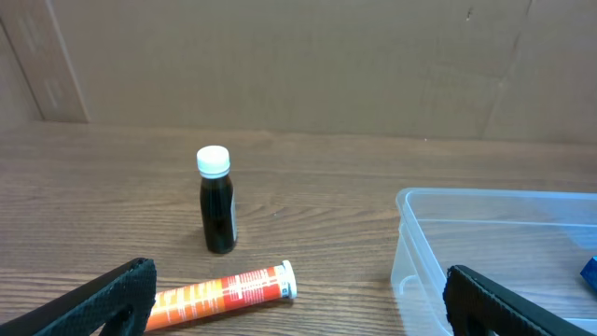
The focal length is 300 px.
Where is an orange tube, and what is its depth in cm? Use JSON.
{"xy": [196, 301], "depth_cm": 24.7}
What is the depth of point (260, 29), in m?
0.525
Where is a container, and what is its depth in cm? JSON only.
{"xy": [519, 234], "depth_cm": 29.5}
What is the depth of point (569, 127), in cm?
61.2
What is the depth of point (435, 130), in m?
0.617
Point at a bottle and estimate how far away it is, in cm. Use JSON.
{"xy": [216, 196], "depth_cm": 29.1}
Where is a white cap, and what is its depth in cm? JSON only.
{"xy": [212, 154], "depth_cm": 28.4}
